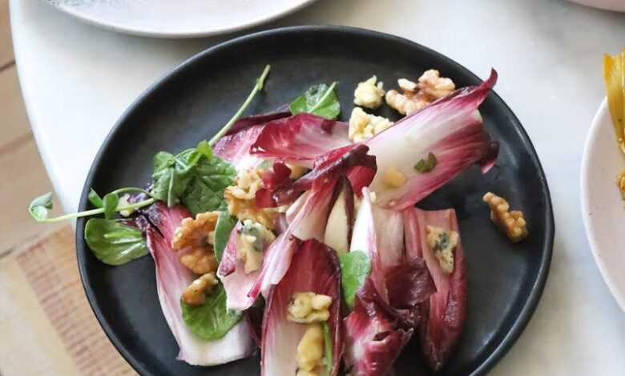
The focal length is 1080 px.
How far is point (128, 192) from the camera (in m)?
0.589
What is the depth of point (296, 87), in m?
0.613
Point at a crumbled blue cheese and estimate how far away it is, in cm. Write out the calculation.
Location: (252, 244)
Endpoints: (247, 273), (256, 222)
Apparent span = √((256 - 247)² + (273 - 222)²) = 52 px
Real span ≈ 2.6 cm
Distance = focal length · real span / apparent span = 1080 · 2.6 / 52 = 54.0 cm
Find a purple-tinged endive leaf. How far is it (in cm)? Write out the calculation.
Location: (445, 283)
Endpoints: (429, 211), (444, 363)
Apparent span = √((444 - 429)² + (363 - 211)²) = 153 px
Real span ≈ 7.7 cm
Distance = focal length · real span / apparent span = 1080 · 7.7 / 153 = 54.4 cm
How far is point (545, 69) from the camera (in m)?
0.622
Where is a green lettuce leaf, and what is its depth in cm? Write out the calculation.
Location: (114, 241)
Endpoints: (85, 231), (147, 252)
Apparent span = √((147 - 85)² + (252 - 231)²) = 65 px
Real span ≈ 3.4 cm
Distance = focal length · real span / apparent span = 1080 · 3.4 / 65 = 56.5 cm
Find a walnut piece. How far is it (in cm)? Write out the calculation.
Location: (419, 92)
Endpoints: (386, 103), (451, 80)
Apparent span = √((451 - 386)² + (103 - 80)²) = 69 px
Real span ≈ 3.8 cm
Distance = focal length · real span / apparent span = 1080 · 3.8 / 69 = 59.5 cm
